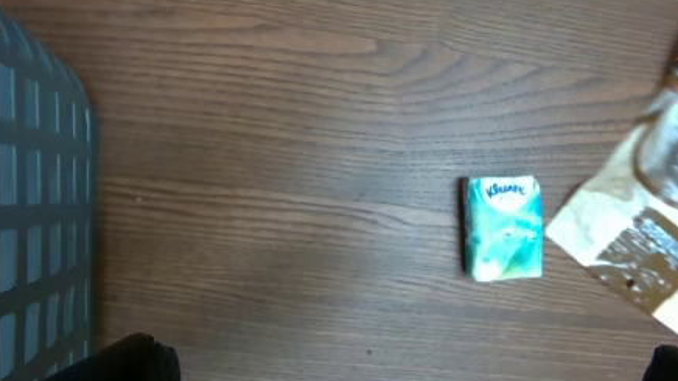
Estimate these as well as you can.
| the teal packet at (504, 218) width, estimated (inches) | 2.1 |
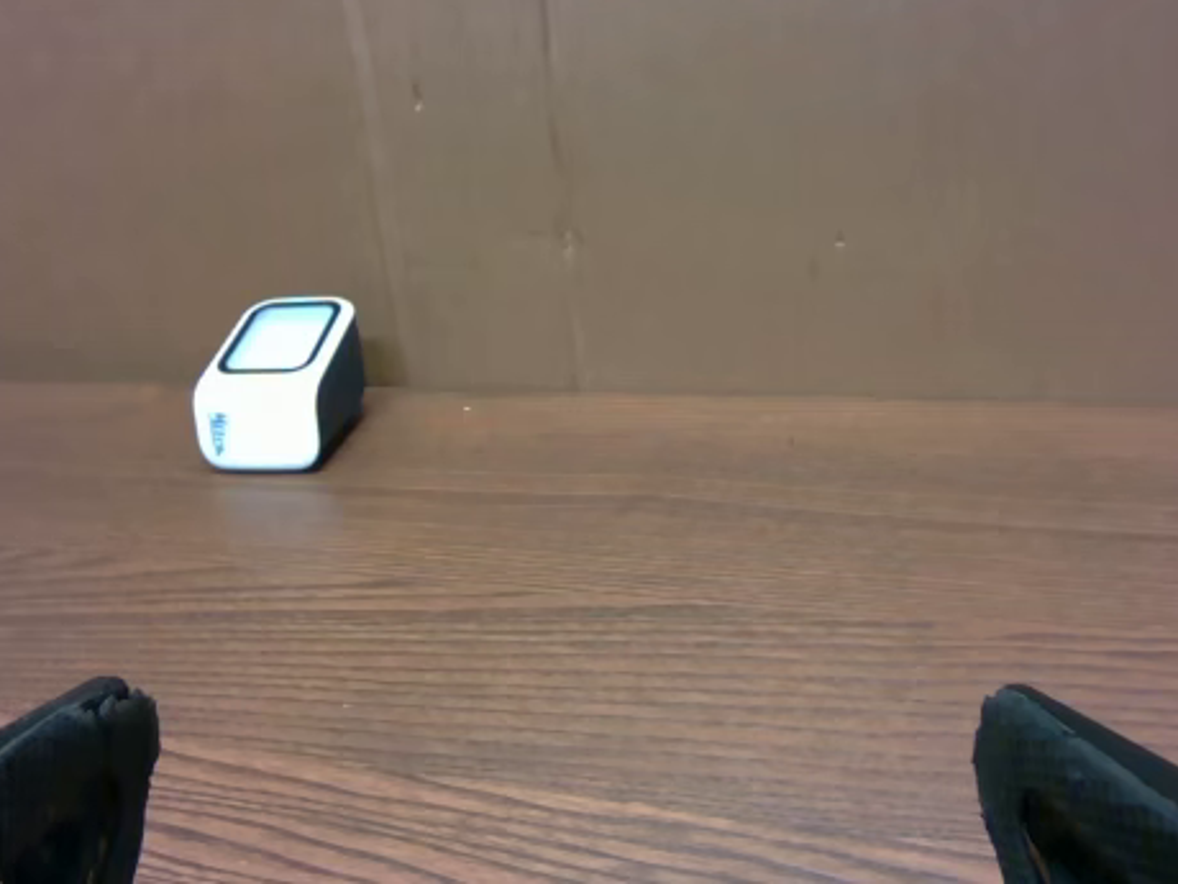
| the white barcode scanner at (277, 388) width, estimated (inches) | 4.4 |
